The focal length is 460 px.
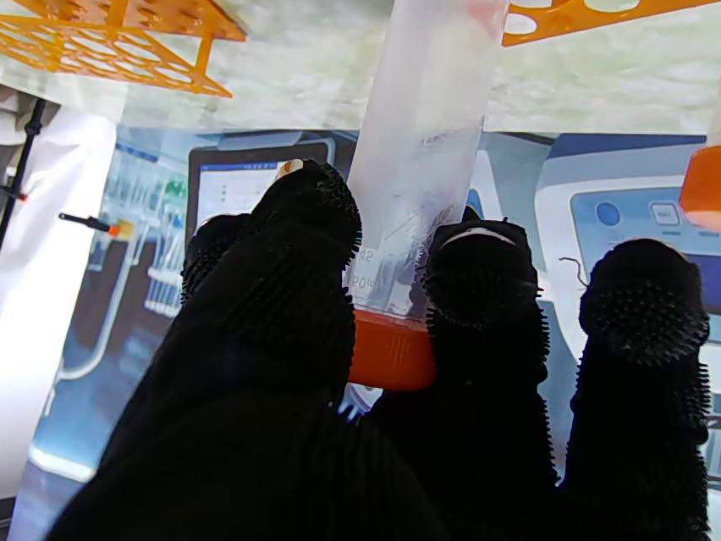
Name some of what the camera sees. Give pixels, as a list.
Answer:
- orange cap [391,350]
- test tube [434,118]

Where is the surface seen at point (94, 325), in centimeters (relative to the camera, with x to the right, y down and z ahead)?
(-60.7, 12.6, 109.3)

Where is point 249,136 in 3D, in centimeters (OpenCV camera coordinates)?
(-22.7, -27.6, 96.8)

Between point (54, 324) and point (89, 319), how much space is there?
356 mm

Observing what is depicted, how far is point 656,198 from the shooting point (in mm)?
500

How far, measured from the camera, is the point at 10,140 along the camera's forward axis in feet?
4.655

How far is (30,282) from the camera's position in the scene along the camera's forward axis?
52.71 inches

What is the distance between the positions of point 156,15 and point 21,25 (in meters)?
0.089

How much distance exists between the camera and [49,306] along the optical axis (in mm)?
1357

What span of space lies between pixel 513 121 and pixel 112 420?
1.006m

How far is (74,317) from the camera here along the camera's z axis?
1116 mm

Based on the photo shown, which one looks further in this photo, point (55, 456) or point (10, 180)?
point (10, 180)

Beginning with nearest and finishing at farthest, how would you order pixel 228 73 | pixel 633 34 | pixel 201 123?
pixel 633 34, pixel 228 73, pixel 201 123

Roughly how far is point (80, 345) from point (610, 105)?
1173mm

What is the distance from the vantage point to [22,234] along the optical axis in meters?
1.328

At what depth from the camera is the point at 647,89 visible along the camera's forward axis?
0.271 m

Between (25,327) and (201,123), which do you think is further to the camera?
(25,327)

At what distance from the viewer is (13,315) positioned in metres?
1.323
